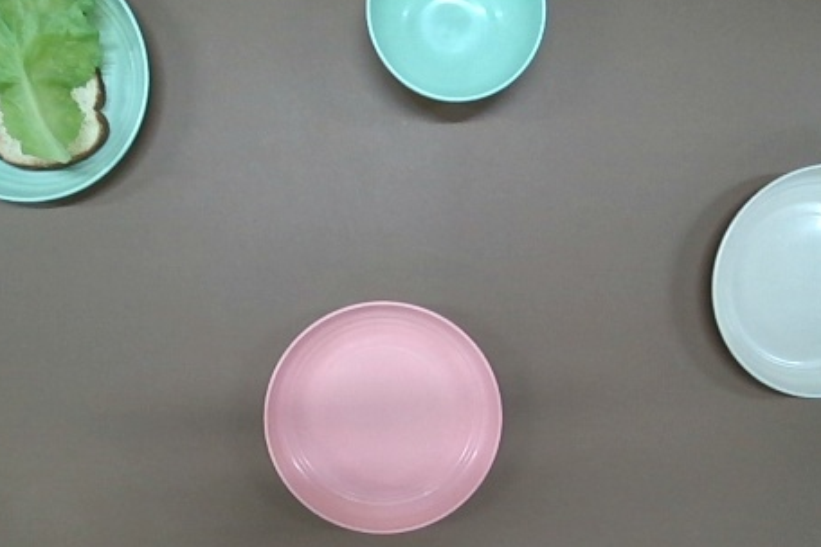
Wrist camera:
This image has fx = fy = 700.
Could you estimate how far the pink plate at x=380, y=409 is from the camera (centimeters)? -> 60.0
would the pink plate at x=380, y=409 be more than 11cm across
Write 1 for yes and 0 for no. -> 1
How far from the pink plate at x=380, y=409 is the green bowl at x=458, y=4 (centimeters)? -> 33.7
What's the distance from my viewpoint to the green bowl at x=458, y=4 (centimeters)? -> 55.3
